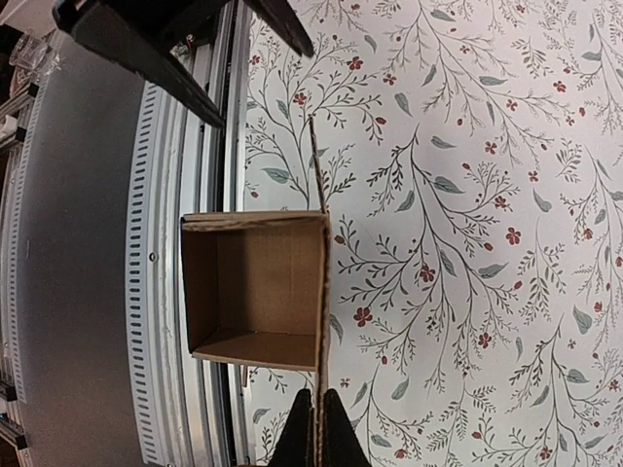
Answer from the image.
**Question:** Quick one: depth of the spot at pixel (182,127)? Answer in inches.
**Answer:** about 15.4 inches

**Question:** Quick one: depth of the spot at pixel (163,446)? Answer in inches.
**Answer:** about 13.2 inches

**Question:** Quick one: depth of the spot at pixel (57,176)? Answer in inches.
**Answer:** about 17.6 inches

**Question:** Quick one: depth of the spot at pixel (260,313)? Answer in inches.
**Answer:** about 11.1 inches

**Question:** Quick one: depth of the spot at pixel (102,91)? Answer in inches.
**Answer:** about 17.7 inches

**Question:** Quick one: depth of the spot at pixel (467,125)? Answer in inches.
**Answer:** about 12.2 inches

